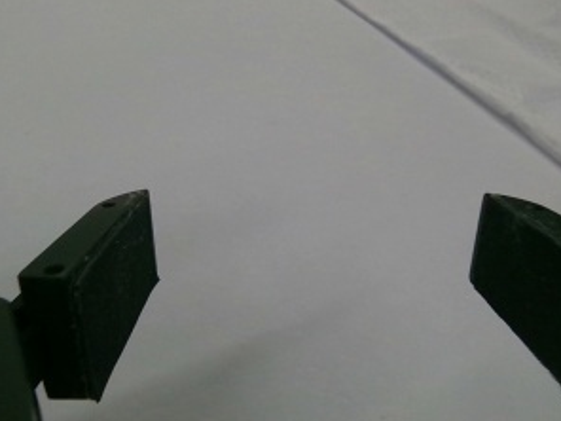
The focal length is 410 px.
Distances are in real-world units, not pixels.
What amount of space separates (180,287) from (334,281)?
63 millimetres

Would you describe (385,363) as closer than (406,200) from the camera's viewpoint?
Yes

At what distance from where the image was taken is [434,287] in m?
0.177

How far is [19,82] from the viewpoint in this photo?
226mm

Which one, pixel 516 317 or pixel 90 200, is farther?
pixel 90 200

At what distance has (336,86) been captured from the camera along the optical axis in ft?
0.886

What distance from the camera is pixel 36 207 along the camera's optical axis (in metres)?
0.173

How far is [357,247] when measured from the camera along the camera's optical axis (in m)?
0.186

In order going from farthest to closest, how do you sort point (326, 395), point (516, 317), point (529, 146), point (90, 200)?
point (529, 146) → point (90, 200) → point (326, 395) → point (516, 317)

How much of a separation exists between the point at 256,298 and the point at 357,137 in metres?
0.121

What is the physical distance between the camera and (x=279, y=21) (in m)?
0.319

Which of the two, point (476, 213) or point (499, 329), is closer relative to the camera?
point (499, 329)

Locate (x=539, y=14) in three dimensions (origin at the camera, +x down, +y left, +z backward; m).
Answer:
(-0.199, -0.262, -0.416)

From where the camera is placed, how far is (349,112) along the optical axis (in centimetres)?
25.3

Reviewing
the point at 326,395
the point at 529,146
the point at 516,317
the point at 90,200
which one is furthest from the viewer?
the point at 529,146

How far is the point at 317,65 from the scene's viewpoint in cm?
28.5

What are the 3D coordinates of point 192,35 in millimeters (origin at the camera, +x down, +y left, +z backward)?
(-124, 62, -287)

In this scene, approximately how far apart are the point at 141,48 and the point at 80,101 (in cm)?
6.7

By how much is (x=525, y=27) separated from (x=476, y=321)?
13.52 inches

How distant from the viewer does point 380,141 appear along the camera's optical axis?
0.239 meters

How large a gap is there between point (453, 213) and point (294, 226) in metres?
0.084

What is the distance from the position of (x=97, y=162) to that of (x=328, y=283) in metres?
0.123

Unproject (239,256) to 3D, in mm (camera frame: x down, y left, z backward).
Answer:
(20, 17, -173)
